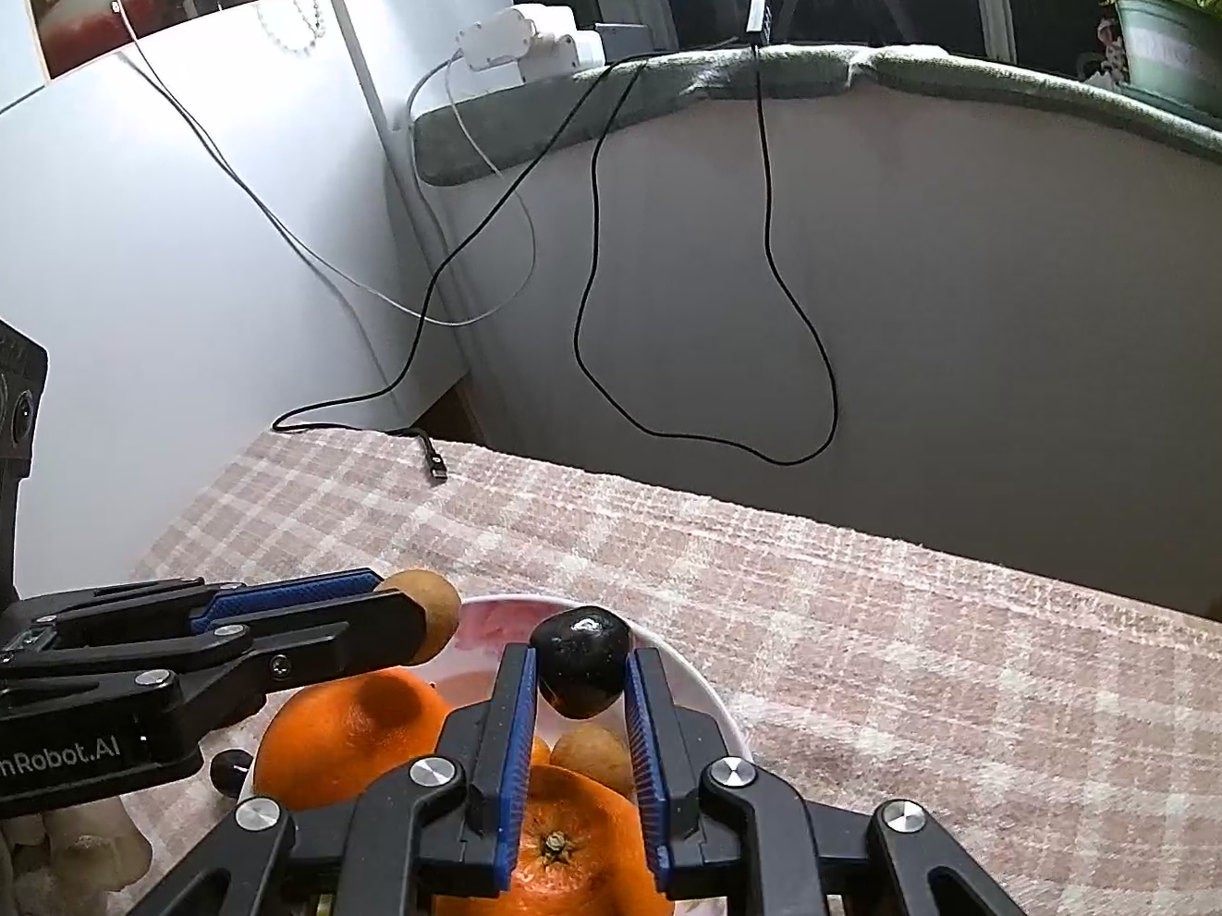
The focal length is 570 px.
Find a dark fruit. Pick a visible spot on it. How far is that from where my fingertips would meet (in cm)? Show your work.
Where the fingertips would meet: pixel (577, 677), depth: about 12.9 cm
Dark fruit: pixel (582, 646), depth: about 12.2 cm
Ahead = object depth - fingertip depth = 12.2 - 12.9 = -0.7 cm
Right of the fingertips: about 0.1 cm
Down from the fingertips: about -0.9 cm
Straight-line distance = sqrt(ahead^2 + right^2 + down^2) = sqrt((-0.7)^2 + 0.1^2 + (-0.9)^2) = 1.1 cm
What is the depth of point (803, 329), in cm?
43.7
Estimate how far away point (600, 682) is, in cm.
12.1
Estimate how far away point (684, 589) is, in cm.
23.2
